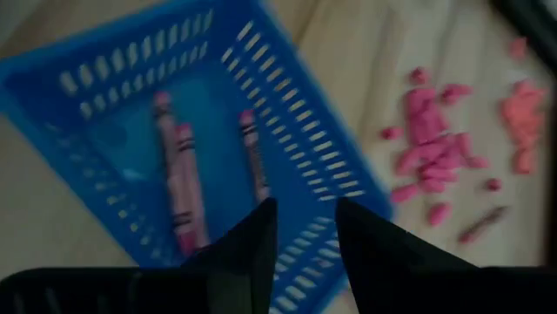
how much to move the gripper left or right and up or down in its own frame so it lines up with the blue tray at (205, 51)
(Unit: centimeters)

Left: 5.6 centimeters / up: 5.7 centimeters.

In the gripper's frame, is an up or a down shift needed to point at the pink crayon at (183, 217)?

Down.

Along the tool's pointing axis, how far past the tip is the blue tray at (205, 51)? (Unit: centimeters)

About 8.4 centimeters.

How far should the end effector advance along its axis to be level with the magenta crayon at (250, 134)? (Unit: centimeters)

About 7.7 centimeters.

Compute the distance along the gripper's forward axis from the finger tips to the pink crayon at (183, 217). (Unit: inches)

About 1.4 inches.

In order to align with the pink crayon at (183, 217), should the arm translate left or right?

Left.

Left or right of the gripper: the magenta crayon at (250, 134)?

Left.

